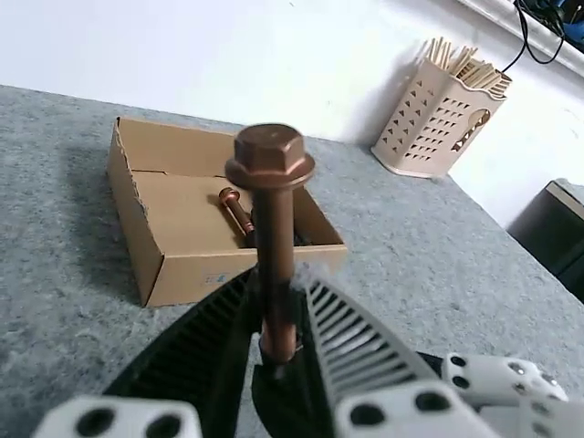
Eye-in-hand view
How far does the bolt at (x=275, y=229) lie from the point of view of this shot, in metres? Depth: 0.101 m.
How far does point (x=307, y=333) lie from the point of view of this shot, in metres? Depth: 0.100 m.
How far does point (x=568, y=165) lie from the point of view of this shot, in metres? Depth: 0.978 m.
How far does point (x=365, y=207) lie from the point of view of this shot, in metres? Depth: 0.527 m.
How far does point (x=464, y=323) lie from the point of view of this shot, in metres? Depth: 0.421 m.
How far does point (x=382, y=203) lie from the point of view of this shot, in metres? Depth: 0.560 m.
